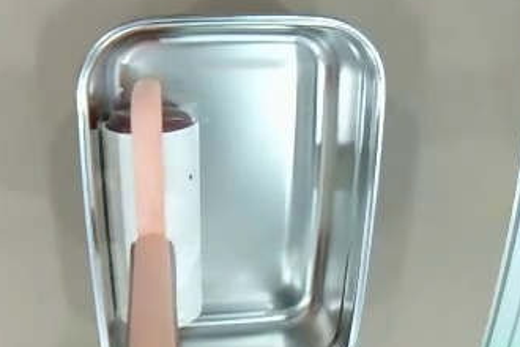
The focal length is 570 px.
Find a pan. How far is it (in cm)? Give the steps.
Pixel: (352, 201)
Endpoints: (84, 207), (374, 207)
Size in pixels = 374 - 84 = 290 px
Actual size: about 12.9 cm
Distance from the camera = focal length * actual size / size in pixels = 570 * 12.9 / 290 = 25.4 cm
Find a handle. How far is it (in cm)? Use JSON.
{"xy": [150, 343], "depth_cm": 16.7}
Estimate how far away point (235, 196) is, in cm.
30.4
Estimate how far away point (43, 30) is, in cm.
26.2
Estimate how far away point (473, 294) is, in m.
0.346
